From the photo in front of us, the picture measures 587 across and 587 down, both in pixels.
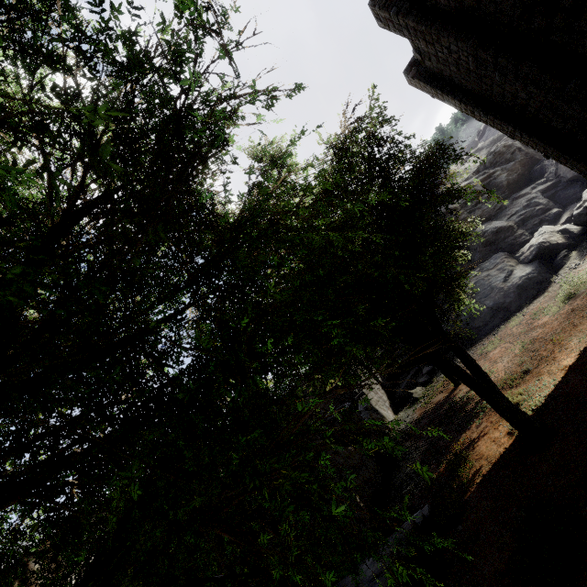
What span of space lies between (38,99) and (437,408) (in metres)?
17.9

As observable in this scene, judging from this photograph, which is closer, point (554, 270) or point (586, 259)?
point (586, 259)

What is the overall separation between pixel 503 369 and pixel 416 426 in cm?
519

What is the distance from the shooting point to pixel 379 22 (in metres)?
10.9

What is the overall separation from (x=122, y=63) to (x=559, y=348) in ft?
47.2

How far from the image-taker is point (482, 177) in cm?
2527

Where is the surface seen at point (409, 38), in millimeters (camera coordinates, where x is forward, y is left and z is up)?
(10570, -4179, 9199)

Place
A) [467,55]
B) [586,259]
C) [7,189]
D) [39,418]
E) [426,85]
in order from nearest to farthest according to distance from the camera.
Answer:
[7,189]
[39,418]
[467,55]
[426,85]
[586,259]

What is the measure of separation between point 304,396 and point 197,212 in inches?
132

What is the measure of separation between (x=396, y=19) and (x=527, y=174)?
22.1 meters

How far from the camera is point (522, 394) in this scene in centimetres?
986

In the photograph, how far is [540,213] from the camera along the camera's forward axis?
70.1 ft

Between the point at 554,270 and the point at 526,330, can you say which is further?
the point at 554,270

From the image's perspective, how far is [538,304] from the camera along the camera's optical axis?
1609 centimetres

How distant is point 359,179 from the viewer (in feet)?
28.3

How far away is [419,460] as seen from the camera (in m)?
12.3

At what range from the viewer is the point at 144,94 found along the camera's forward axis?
4.94 feet

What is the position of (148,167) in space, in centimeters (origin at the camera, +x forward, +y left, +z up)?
(326, 161, 140)

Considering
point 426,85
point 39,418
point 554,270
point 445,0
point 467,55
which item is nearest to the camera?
point 39,418

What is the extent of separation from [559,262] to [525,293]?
2487 millimetres

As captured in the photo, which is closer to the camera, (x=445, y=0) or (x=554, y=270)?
(x=445, y=0)

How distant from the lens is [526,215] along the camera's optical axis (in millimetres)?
21578

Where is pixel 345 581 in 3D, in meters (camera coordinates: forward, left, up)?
(7.13, -1.26, -6.98)
